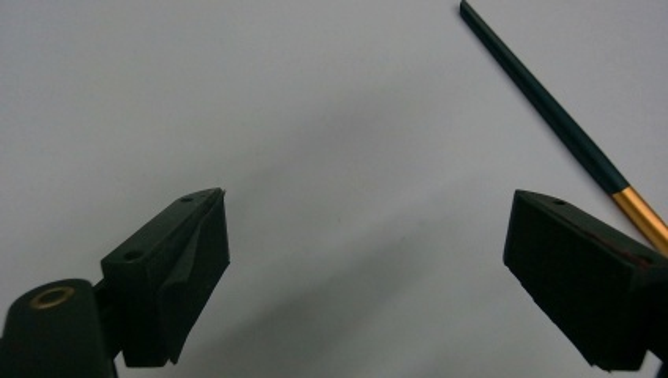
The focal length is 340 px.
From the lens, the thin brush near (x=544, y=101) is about 0.152 metres away.
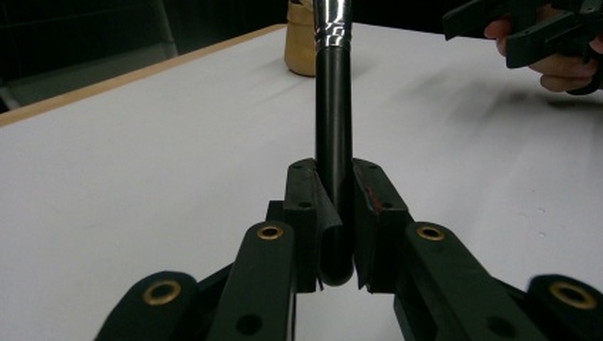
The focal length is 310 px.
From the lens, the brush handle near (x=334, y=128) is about 0.090 metres away.
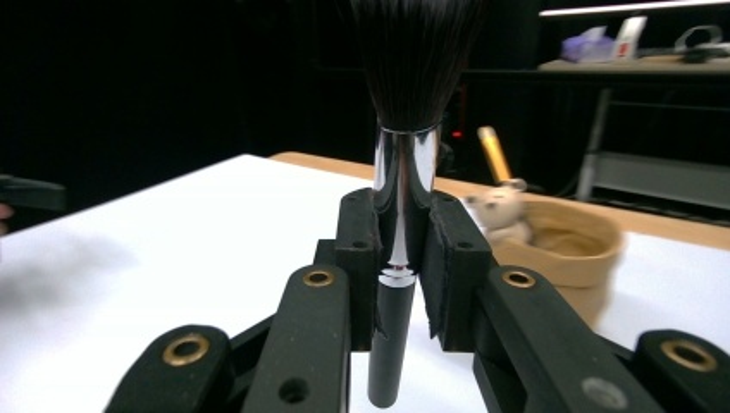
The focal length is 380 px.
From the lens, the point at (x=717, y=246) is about 0.353 metres away.
